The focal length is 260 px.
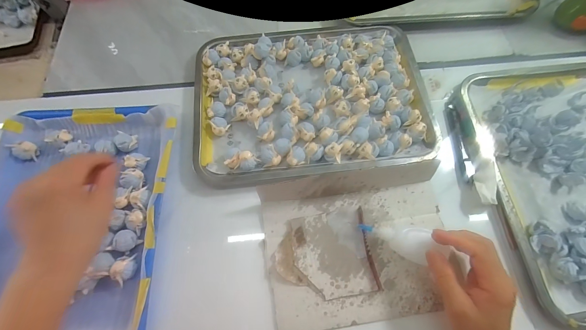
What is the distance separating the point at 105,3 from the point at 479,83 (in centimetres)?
70.3

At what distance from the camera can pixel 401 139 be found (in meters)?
0.366

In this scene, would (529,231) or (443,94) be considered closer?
(529,231)

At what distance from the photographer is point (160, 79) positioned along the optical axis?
44.0 centimetres

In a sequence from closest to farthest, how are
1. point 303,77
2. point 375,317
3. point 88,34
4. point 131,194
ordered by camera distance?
point 375,317
point 131,194
point 303,77
point 88,34

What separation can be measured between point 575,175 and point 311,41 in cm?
42.0

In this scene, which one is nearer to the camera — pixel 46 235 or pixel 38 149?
pixel 46 235

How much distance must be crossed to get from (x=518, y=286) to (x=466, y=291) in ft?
0.371

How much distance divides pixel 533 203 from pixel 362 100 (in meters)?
0.265

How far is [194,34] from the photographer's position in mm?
475

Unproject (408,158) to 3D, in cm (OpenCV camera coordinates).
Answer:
(15.9, -0.9, 35.4)

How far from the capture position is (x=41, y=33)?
0.487 m

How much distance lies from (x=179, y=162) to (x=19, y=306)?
0.702 feet

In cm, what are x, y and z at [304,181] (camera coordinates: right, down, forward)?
(1.4, 2.0, 31.8)

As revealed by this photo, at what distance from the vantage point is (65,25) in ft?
1.606

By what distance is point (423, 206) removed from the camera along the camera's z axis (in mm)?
349

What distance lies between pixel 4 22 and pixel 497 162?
2.873 ft

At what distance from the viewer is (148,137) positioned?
0.393 metres

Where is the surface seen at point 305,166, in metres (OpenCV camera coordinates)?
(0.017, 0.002, 0.367)

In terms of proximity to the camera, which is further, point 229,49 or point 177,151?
point 229,49

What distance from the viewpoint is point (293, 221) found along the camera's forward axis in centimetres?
33.7

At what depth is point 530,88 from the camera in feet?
1.311

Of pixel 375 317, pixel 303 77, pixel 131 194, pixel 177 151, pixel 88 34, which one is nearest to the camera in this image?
pixel 375 317
